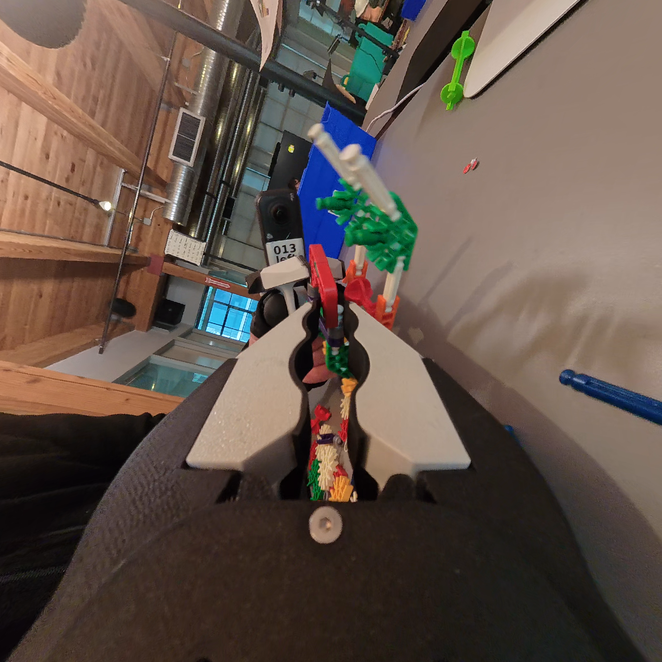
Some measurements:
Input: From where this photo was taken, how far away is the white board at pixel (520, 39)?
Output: ~183 mm
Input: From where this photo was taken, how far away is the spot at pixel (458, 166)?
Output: ~219 mm
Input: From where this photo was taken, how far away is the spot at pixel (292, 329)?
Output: ~108 mm
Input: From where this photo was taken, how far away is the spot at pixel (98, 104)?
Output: ~3108 mm
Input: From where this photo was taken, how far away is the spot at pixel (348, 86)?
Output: ~2637 mm
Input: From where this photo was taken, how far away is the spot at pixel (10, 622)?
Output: ~190 mm
